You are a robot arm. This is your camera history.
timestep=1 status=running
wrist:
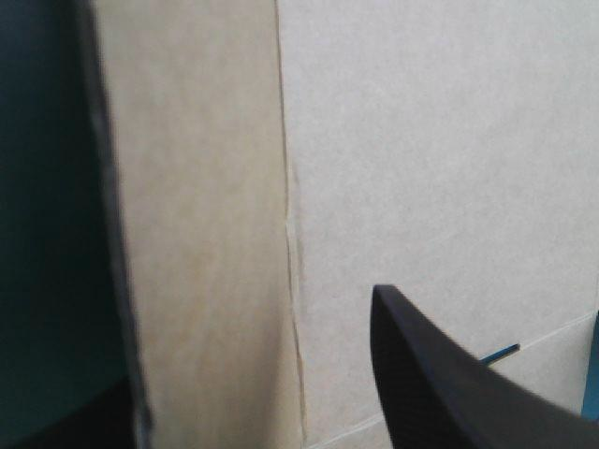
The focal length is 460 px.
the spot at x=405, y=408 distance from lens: 0.091 m
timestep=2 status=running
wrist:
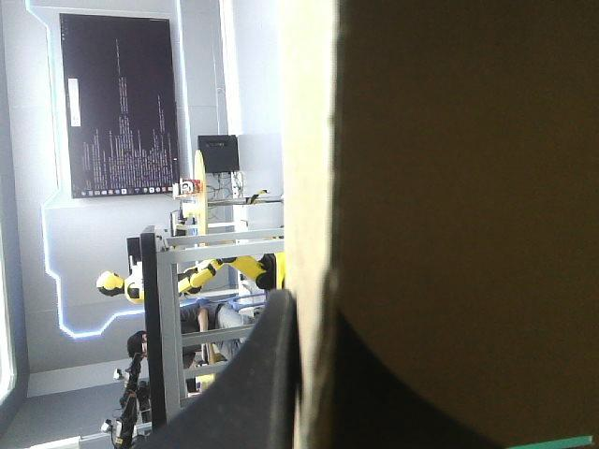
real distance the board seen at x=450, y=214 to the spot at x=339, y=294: 0.025 m
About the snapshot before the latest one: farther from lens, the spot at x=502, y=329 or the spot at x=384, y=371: the spot at x=502, y=329
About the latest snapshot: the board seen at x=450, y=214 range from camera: 0.084 m
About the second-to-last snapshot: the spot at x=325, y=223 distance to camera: 0.164 m
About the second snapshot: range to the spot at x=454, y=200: 0.084 m
